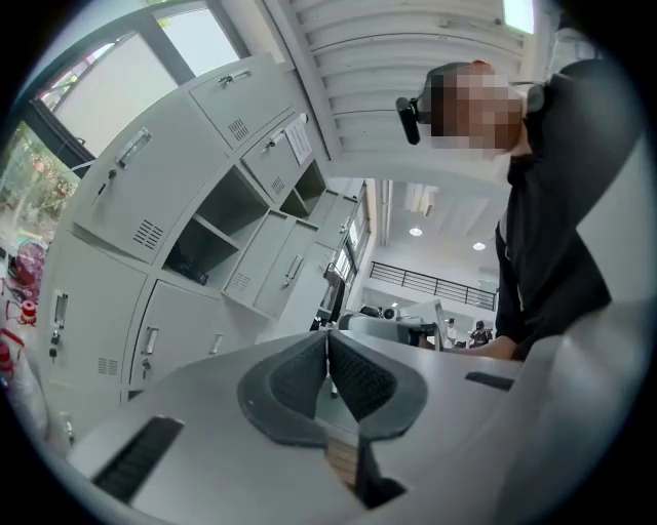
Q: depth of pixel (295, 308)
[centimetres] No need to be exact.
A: Maybe 99 cm.
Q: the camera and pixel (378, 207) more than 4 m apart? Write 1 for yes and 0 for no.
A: 1
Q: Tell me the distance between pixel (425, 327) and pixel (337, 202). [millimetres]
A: My estimate is 1018 mm.
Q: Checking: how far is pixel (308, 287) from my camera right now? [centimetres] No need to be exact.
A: About 108 cm from the camera.
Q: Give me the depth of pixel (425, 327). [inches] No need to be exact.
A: Maybe 6 in.
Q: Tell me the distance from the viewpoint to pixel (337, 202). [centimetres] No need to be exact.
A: 105 cm.
